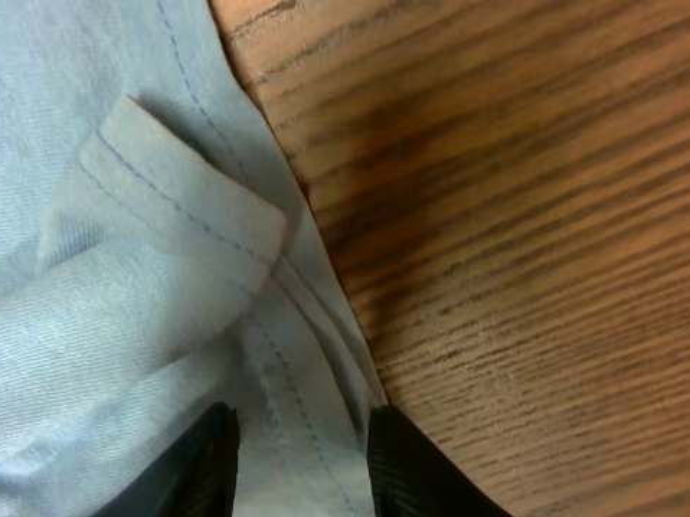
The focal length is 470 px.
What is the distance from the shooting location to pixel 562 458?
119mm

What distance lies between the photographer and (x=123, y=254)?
0.092 metres

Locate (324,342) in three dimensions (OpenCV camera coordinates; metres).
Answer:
(-0.005, 0.019, 0.105)

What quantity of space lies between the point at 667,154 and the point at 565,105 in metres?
0.022

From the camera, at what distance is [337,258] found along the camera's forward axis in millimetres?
101

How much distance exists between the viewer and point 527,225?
0.326 feet

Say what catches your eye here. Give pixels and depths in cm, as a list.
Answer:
- stitched hem (313, 366): 10.5 cm

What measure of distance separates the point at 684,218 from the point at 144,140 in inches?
4.25

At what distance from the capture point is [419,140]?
0.093 m

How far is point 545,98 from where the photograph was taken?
91 millimetres

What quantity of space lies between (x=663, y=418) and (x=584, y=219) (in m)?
0.055

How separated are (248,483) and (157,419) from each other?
2.8cm

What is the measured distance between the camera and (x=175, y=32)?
0.085 meters

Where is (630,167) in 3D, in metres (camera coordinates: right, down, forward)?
(0.055, -0.018, 0.096)

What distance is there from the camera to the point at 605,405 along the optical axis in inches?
4.50
